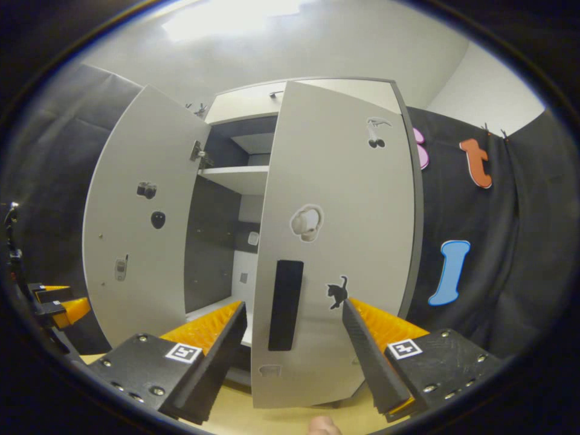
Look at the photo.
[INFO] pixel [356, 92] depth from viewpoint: 13.5 inches.
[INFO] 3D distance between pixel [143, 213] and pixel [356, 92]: 21.2 inches.
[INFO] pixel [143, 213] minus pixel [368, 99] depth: -2.0 inches.
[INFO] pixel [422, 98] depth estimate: 42.1 inches.
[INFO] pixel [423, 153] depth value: 22.6 inches.
